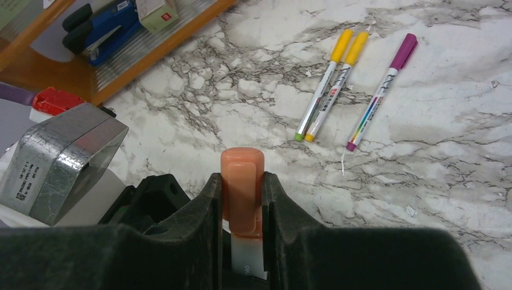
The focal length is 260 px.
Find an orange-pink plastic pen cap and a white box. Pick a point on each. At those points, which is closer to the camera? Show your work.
Orange-pink plastic pen cap: pixel (241, 162), depth ≈ 13.2 cm
White box: pixel (158, 11), depth ≈ 40.8 cm
Compare the depths: 13.2 < 40.8
Closer to the camera: orange-pink plastic pen cap
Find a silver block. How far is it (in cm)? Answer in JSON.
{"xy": [61, 154], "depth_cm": 9.6}
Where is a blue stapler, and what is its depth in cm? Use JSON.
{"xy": [99, 27], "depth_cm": 44.7}
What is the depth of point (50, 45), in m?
0.440
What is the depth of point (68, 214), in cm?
12.2
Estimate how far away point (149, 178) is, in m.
0.169
